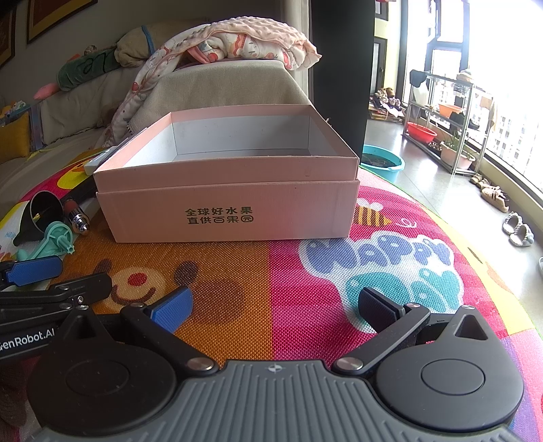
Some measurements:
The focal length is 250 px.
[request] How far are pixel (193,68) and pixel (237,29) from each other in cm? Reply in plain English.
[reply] The 3D distance between pixel (193,68) and pixel (237,29) comes to 11.7 cm.
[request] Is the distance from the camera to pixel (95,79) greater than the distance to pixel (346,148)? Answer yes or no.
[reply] yes
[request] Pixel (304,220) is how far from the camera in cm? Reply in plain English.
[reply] Pixel (304,220) appears at a camera distance of 18.3 cm.
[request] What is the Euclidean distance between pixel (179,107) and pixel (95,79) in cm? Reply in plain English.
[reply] Taking depth into account, pixel (179,107) and pixel (95,79) are 90.9 cm apart.
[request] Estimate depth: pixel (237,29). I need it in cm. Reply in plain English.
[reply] The camera's distance to pixel (237,29) comes out to 37.5 cm.
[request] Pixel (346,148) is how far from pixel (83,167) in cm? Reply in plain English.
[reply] A string stretched from pixel (83,167) to pixel (346,148) would measure 37.2 cm.
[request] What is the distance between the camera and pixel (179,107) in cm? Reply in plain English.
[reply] The camera depth at pixel (179,107) is 41.7 cm.
